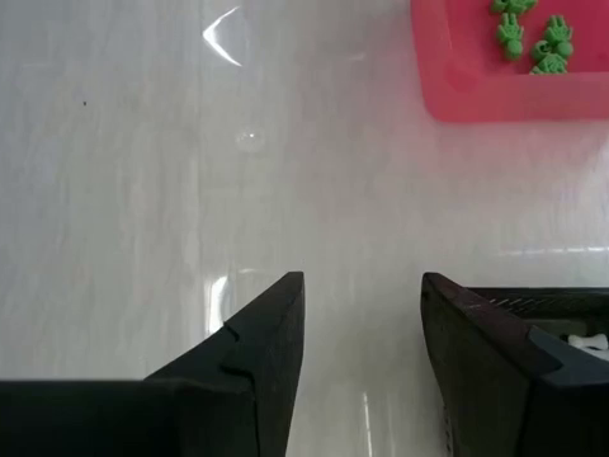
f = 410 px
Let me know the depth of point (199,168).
Approximately 27 cm.
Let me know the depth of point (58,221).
Approximately 26 cm.
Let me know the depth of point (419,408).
Approximately 24 cm.
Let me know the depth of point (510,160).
Approximately 27 cm.
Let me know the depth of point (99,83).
Approximately 28 cm.
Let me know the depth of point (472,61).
Approximately 29 cm.
